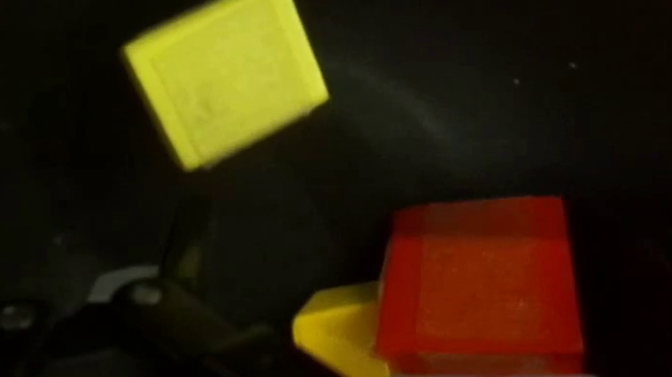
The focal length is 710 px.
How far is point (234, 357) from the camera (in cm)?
9.1
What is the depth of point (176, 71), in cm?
12.7
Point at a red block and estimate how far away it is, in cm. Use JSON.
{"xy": [480, 318], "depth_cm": 14.1}
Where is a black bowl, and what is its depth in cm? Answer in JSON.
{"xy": [540, 39], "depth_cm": 16.3}
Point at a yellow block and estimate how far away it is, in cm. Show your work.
Pixel: (224, 68)
Endpoints: (152, 111), (305, 35)
Size in the image = √((305 - 152)² + (111 - 35)²) = 171 px
True size ≈ 3.2 cm
Distance from the camera = focal length · true size / size in the image = 710 · 3.2 / 171 = 13.3 cm
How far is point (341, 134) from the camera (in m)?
0.175
